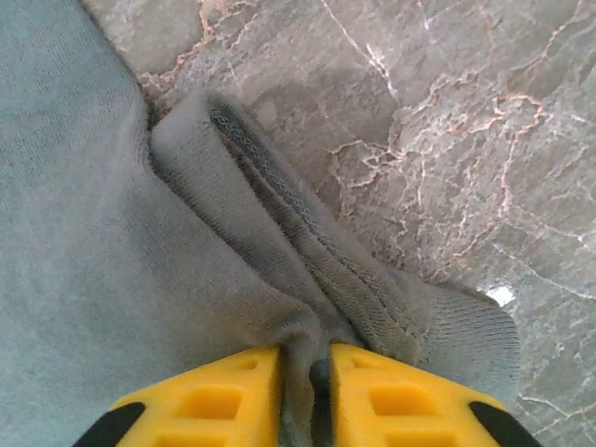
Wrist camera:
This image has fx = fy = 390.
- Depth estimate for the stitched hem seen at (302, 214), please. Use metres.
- Close to 0.084 m.
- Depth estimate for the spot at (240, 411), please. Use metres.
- Close to 0.063 m.
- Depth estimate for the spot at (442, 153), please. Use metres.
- Close to 0.084 m.
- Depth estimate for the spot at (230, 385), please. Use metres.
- Close to 0.072 m.
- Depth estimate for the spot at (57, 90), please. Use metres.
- Close to 0.085 m.
